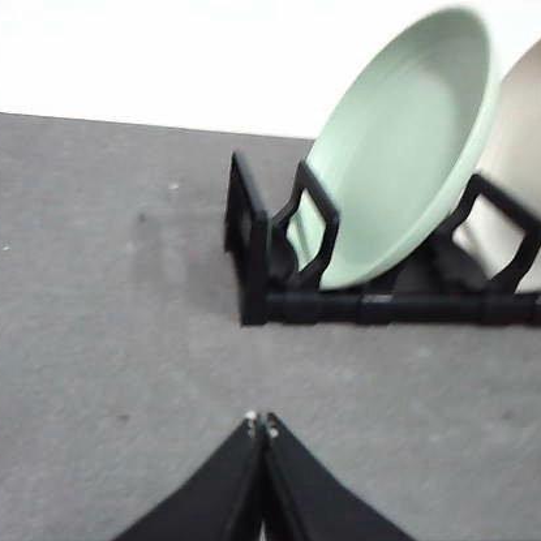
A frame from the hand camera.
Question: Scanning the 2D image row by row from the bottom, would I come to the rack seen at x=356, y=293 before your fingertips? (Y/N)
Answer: N.

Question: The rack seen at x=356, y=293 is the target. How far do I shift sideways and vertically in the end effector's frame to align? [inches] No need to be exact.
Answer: right 2; down 2

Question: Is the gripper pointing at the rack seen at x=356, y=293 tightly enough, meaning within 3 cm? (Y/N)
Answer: N.

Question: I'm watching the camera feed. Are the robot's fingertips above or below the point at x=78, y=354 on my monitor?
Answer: Below.

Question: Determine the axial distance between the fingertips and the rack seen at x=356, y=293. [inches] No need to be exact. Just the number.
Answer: 11

